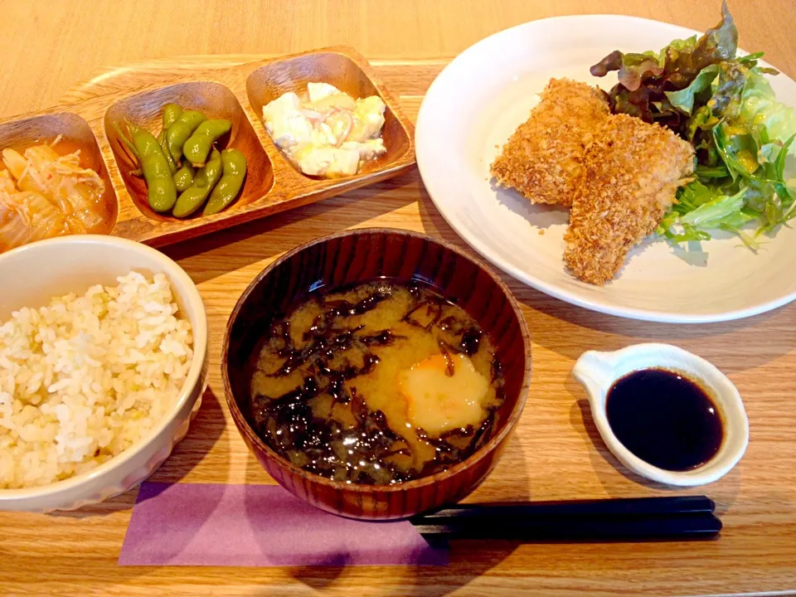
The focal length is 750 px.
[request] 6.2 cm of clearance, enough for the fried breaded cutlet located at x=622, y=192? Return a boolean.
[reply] true
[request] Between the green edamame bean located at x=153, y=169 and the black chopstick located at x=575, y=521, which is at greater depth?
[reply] the green edamame bean
